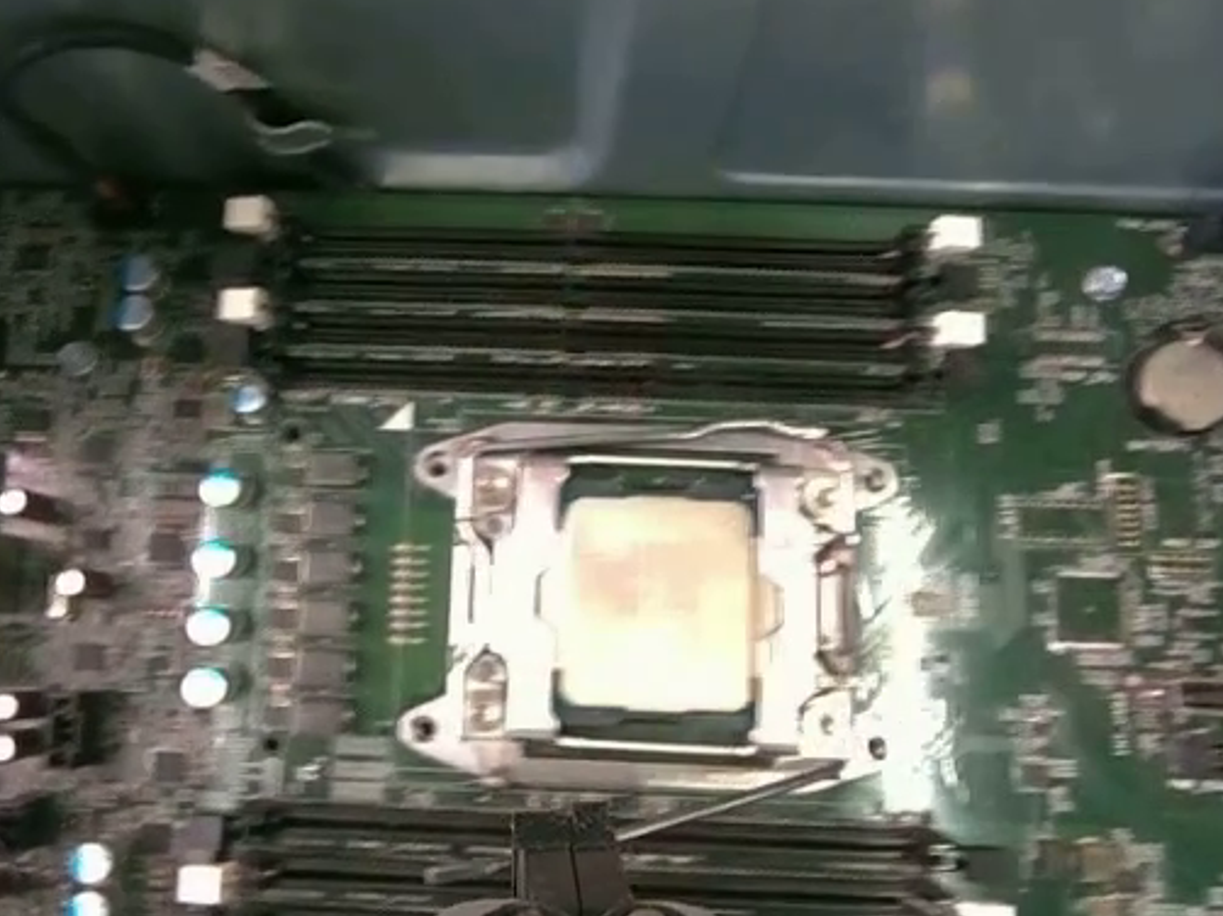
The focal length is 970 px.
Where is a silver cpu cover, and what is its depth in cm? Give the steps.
Location: (622, 620)
Opposite edges: (453, 591), (854, 617)
Apparent size = √((854 − 453)² + (617 − 591)²) = 402 px
Real size ≈ 8.3 cm
Distance = focal length × real size ÷ apparent size = 970 × 8.3 ÷ 402 = 20.0 cm
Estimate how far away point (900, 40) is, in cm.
16.1
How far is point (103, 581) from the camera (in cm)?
20.4
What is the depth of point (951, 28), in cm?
15.6
